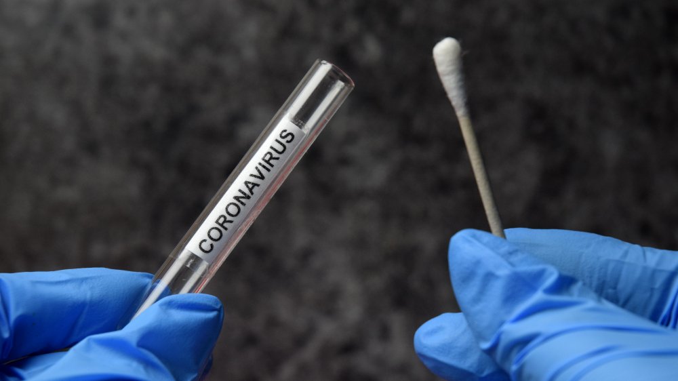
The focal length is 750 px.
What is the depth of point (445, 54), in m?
0.172
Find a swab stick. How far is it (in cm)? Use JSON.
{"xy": [457, 101], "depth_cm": 17.1}
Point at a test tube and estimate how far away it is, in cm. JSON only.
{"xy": [250, 184], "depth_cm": 18.7}
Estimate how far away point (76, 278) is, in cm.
20.0
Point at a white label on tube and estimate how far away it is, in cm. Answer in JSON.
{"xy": [245, 191], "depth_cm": 18.7}
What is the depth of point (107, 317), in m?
0.201
